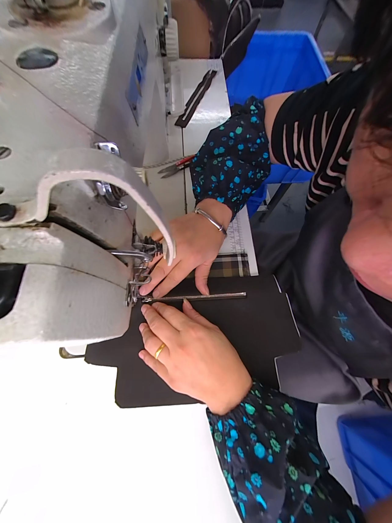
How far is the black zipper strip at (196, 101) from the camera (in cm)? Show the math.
Edge pixels: (213, 69), (179, 127)
Physical span ≈ 15.9 cm
Span in pixels = √((213 - 179)² + (127 - 69)²) = 67 px
Focal length ≈ 190 px
Distance from the camera = focal length × physical span / span in pixels = 190 × 15.9 / 67 = 45.1 cm
